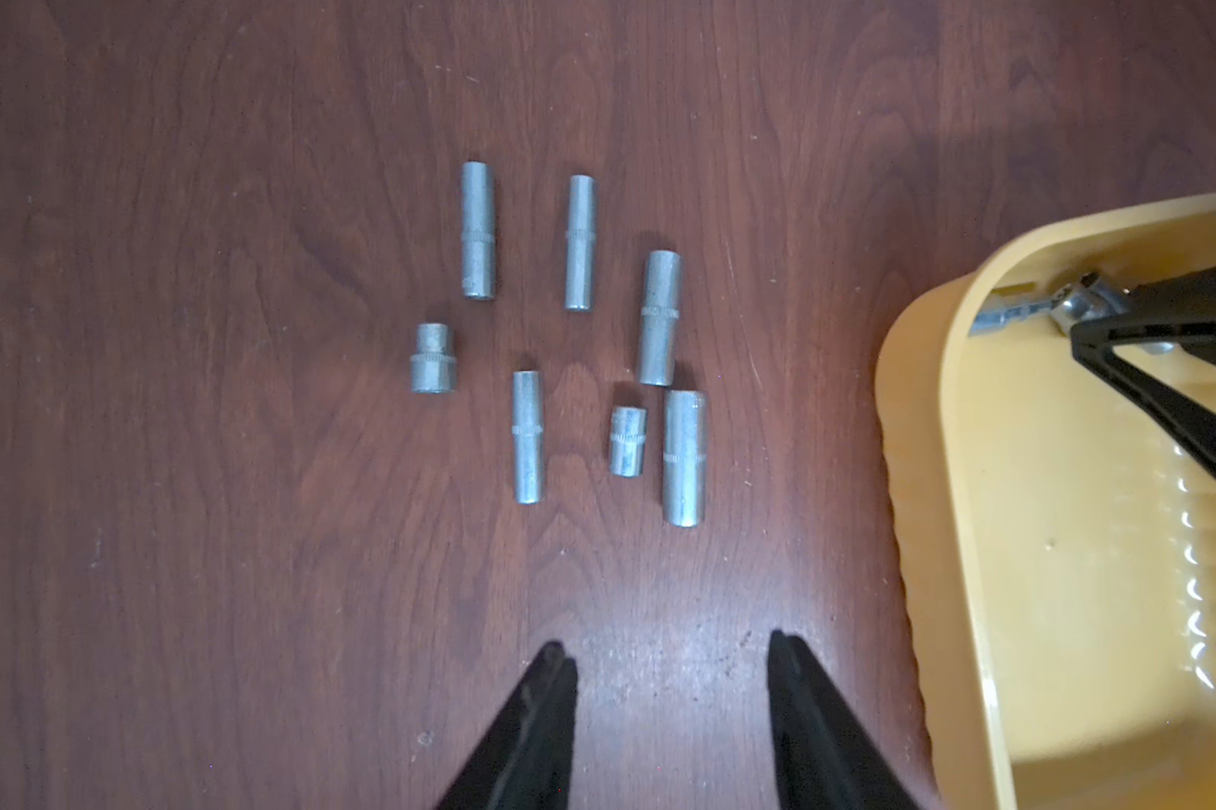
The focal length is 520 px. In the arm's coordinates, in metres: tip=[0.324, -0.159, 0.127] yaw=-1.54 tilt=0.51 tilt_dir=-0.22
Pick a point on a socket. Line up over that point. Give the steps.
Socket: at (1070, 303)
Spot straight below the gripper: (642, 491)
Gap right in the image ~ 0.175 m
Gap up in the image ~ 0.070 m
Image right, in the arm's axes = (cos(yaw), sin(yaw)) = (cos(-1.54), sin(-1.54)) = (0.031, -1.000)
Image up, in the arm's axes = (-sin(yaw), cos(yaw)) = (1.000, 0.031)
Move = gap right * image right + gap up * image up = 0.175 * (0.031, -1.000) + 0.070 * (1.000, 0.031) = (0.075, -0.173) m
New position = tip + move = (0.324, -0.159) + (0.075, -0.173) = (0.399, -0.332) m
Length of the move = sqrt(0.075**2 + (-0.173)**2) = 0.189 m
Already lined up (within 0.02 m)? 0.189 >= 0.02, so no
